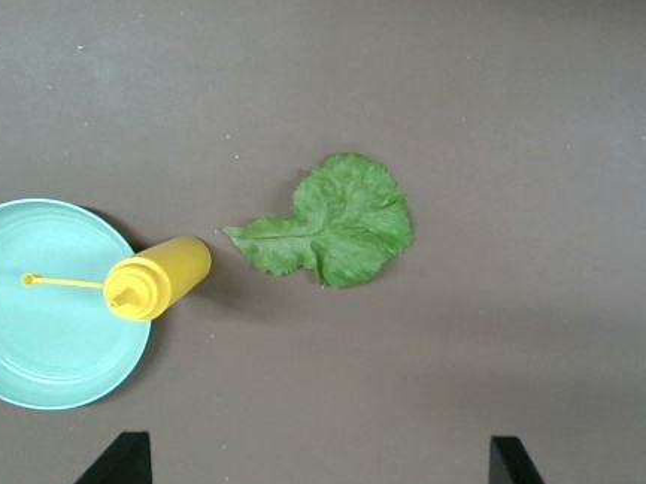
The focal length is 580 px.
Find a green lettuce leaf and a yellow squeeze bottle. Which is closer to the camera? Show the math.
Green lettuce leaf: at (337, 224), depth ≈ 54.2 cm
Yellow squeeze bottle: at (158, 277), depth ≈ 42.8 cm
Depths: 42.8 < 54.2
Closer: yellow squeeze bottle
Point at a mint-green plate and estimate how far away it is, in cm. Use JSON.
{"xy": [38, 302], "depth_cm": 55.1}
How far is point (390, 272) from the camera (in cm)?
55.9
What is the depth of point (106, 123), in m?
0.539
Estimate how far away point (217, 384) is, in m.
0.567
